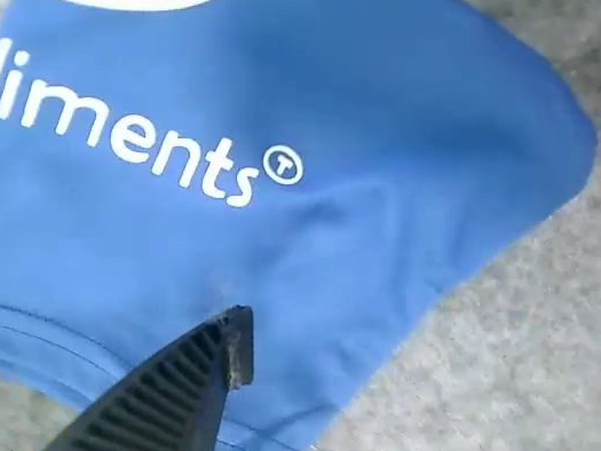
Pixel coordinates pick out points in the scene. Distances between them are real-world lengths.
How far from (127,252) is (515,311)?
128mm

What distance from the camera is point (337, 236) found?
0.152m

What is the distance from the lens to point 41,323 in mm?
176

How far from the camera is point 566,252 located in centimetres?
16.5

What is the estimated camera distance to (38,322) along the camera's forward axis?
0.176 m

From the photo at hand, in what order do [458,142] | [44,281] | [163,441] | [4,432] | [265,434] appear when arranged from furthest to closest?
[4,432]
[265,434]
[44,281]
[458,142]
[163,441]

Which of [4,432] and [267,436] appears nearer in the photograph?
[267,436]

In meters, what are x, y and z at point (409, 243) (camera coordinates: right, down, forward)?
(0.032, 0.005, 0.150)

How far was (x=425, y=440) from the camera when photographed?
0.634ft

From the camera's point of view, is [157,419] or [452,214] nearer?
[157,419]

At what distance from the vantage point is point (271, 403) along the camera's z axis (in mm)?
185

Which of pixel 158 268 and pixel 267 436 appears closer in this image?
pixel 158 268

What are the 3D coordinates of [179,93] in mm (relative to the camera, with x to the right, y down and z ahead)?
(-34, -37, 144)

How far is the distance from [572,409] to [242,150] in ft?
0.477

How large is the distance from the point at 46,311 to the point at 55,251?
27mm

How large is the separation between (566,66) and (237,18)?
9.2 cm

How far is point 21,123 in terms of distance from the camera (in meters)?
0.152

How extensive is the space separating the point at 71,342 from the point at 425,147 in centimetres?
13.4

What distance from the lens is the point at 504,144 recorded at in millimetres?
142

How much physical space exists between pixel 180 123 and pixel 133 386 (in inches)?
3.07

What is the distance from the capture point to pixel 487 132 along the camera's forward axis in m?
0.140

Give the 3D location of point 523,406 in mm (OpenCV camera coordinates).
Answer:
(79, 64, 184)

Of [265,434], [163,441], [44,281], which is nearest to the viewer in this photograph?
[163,441]
